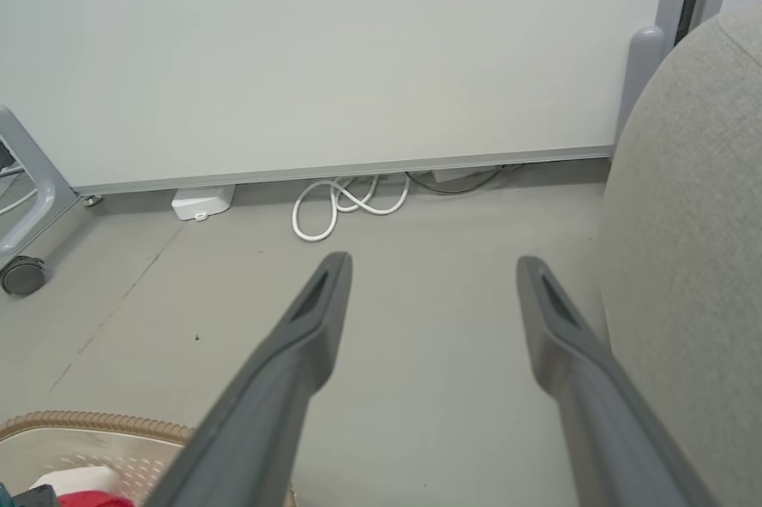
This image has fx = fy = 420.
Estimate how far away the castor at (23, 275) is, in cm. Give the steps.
True size: about 7.0 cm
Opposite edges: (6, 291), (41, 259)
Apparent size = sqrt((41 - 6)^2 + (291 - 259)^2) = 47 px
Distance = focal length * true size / apparent size = 420 * 7.0 / 47 = 62.6 cm
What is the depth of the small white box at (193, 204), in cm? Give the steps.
True size: about 10.1 cm
Opposite edges: (171, 206), (230, 201)
Apparent size = sqrt((230 - 171)^2 + (206 - 201)^2) = 59 px
Distance = focal length * true size / apparent size = 420 * 10.1 / 59 = 71.9 cm
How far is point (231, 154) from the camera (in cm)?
67.4
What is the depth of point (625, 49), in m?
0.528
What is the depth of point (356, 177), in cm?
78.0
